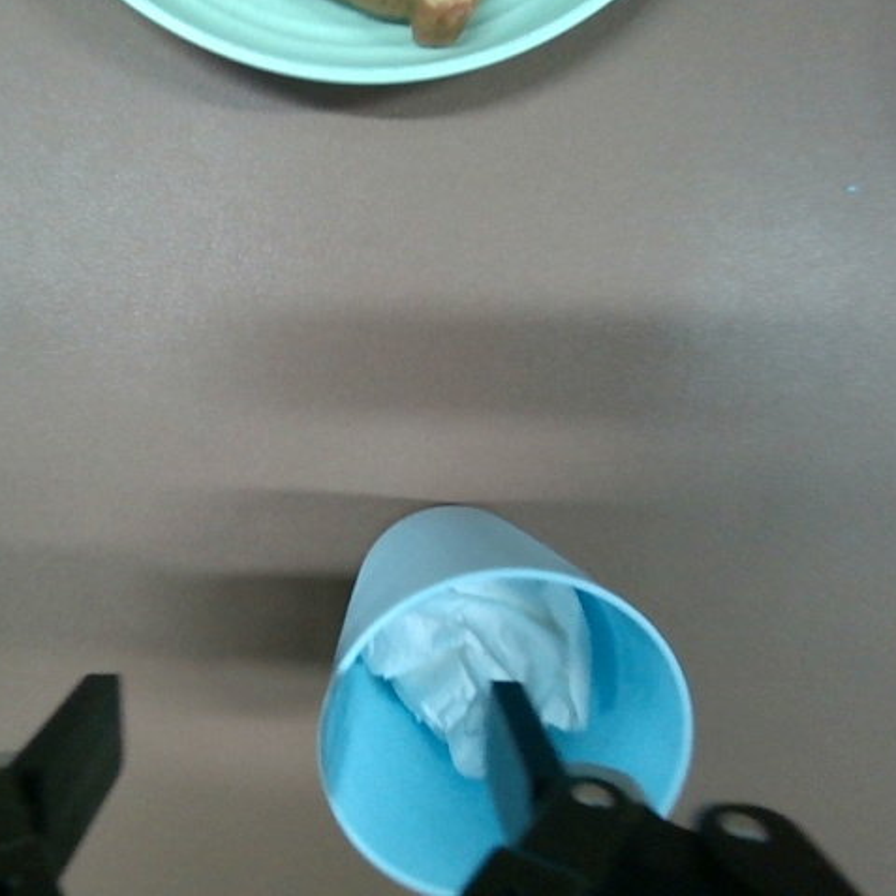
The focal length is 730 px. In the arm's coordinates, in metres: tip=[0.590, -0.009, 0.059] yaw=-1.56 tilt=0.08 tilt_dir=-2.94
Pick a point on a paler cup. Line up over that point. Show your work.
Paler cup: at (427, 804)
Spot straight below the gripper: (313, 615)
Gap right in the image ≈ 0.030 m
Gap up in the image ≈ -0.025 m
Image right, in the arm's axes = (cos(yaw), sin(yaw)) = (cos(-1.56), sin(-1.56)) = (0.011, -1.000)
Image up, in the arm's axes = (-sin(yaw), cos(yaw)) = (1.000, 0.011)
Move = gap right × image right + gap up × image up = 0.030 × (0.011, -1.000) + (-0.025) × (1.000, 0.011) = (-0.025, -0.030) m
Target = tip + move = (0.590, -0.009) + (-0.025, -0.030) = (0.565, -0.039) m
Length of the move = √((-0.025)² + (-0.030)²) = 0.039 m
Lined up before moving (within 0.02 m)? 0.039 ≥ 0.02, so no
